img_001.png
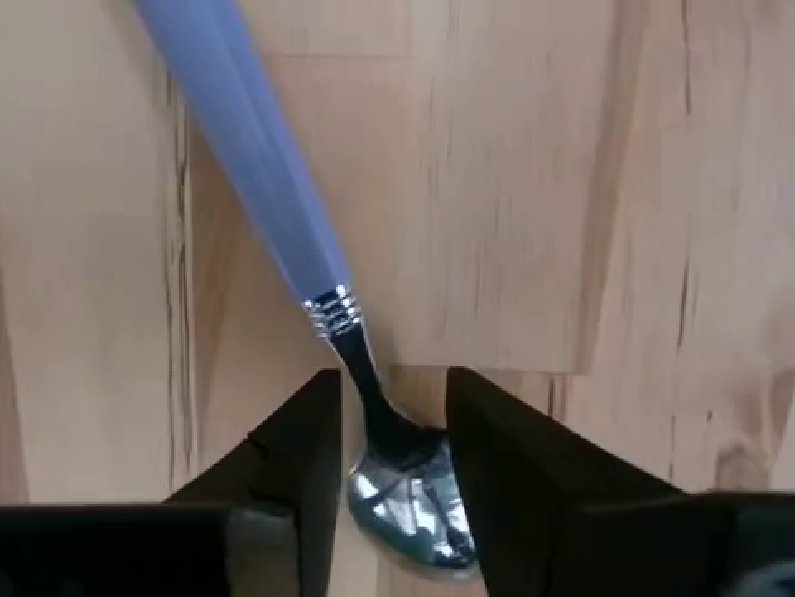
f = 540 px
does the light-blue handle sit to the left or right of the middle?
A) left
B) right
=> A) left
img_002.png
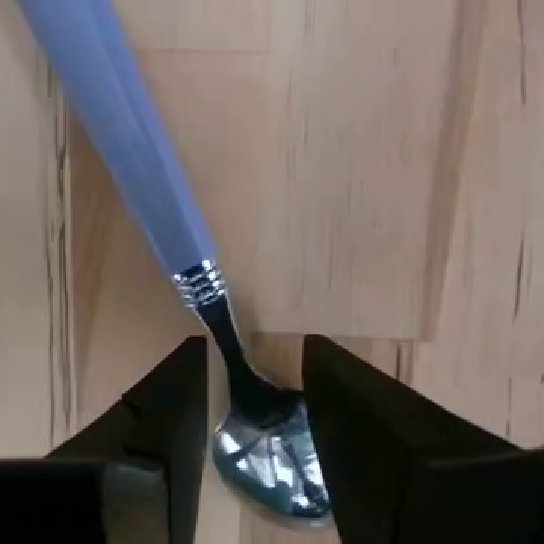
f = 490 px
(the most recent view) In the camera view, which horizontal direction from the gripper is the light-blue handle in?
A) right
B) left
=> B) left
